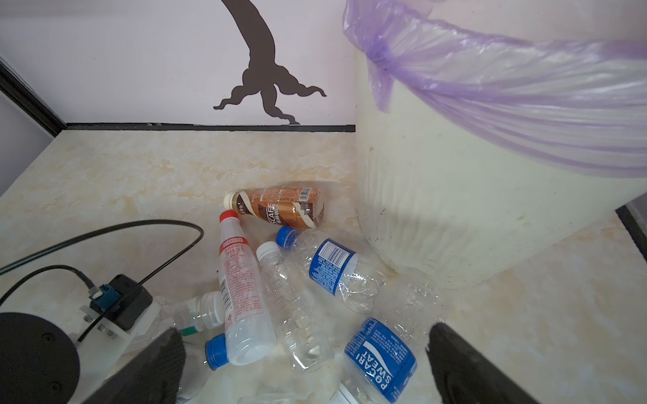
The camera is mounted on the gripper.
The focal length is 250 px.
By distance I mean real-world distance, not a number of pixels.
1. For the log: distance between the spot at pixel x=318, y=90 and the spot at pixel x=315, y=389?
Close to 46.8 cm.
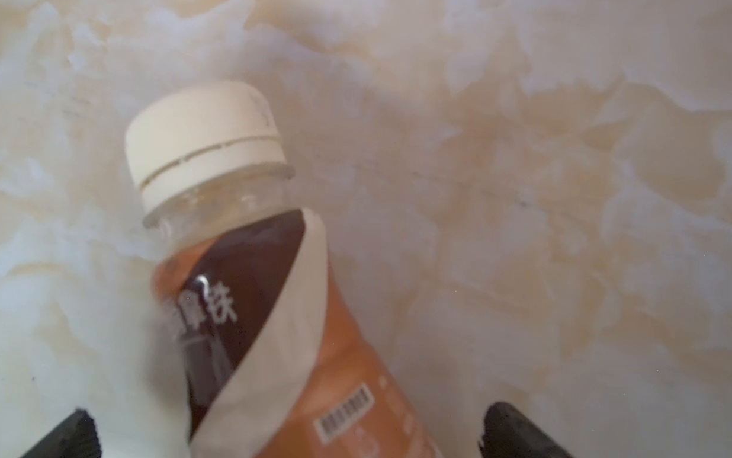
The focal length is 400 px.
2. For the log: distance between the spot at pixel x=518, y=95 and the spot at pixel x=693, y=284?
Close to 6.6 cm.
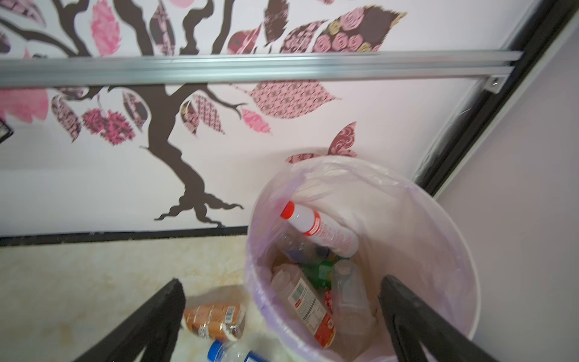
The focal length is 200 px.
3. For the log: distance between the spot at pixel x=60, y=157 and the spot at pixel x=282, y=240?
Close to 50.2 cm.
